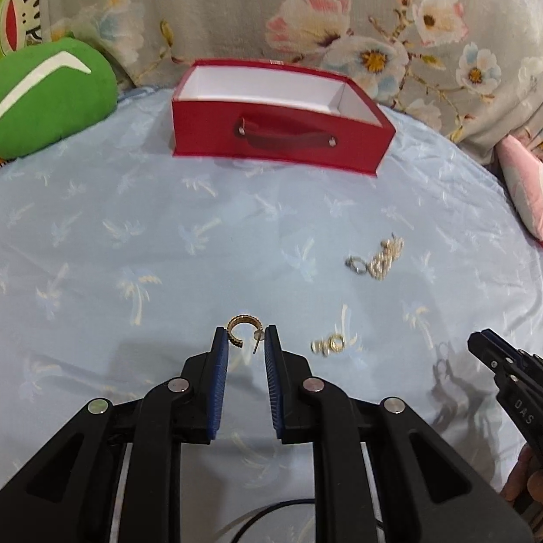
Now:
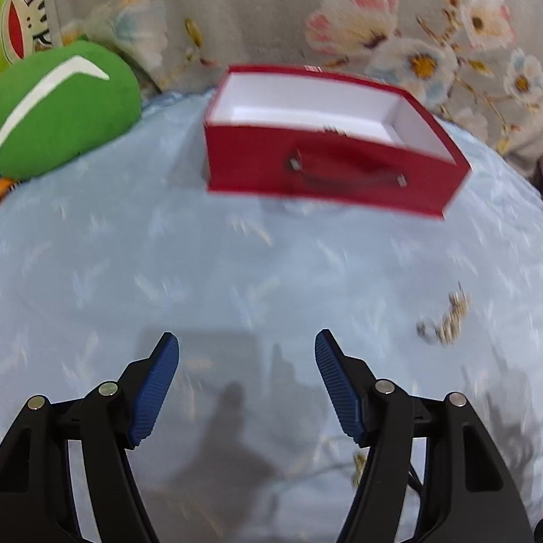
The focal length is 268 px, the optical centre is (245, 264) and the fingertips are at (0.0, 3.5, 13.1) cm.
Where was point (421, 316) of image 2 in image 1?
[350, 253]
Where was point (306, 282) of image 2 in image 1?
[244, 222]
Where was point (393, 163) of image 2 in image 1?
[325, 127]
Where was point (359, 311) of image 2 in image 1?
[289, 245]
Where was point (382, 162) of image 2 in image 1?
[316, 126]
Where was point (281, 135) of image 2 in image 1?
[230, 107]
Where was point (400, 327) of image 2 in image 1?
[328, 259]
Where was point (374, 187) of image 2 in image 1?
[309, 148]
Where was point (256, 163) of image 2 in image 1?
[210, 131]
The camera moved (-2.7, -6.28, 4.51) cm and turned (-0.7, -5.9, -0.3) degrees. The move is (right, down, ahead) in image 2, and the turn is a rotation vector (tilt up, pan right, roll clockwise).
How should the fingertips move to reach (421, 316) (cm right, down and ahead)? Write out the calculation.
In image 1: (350, 253)
Lens distortion: too large to triangulate
Estimated depth ≈ 20.7 cm
Right of the camera ≈ 16.4 cm
Down from the camera ≈ 4.8 cm
Offset = (right, down, depth) - fingertips = (16.4, 4.8, 20.7) - (0.0, 3.5, 13.1) = (16.4, 1.3, 7.6) cm
Would the fingertips close on that exact spot? no
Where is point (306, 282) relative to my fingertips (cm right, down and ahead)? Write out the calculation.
In image 1: (244, 222)
Lens distortion: small
Without the rotation = (244, 222) rotated by (0.7, 5.9, 0.3) degrees = (272, 218)
Parallax in y = 218 - 282 = -64 px
Pixels from centre = 218 - 264 = -46 px
Depth = (focal length · move down - pixels from centre · move ahead) / parallax = (268 · (-6.28) - (-46) · 4.51) / (-64) = (-1683.04 - (-207.46)) / (-64) = -1475.58 / (-64) = 23.1 cm
Right of the camera ≈ 5.4 cm
Down from the camera ≈ 1.6 cm
Offset = (right, down, depth) - fingertips = (5.4, 1.6, 23.1) - (0.0, 3.5, 13.1) = (5.4, -1.9, 10.0) cm
Would the fingertips close on that exact spot? no
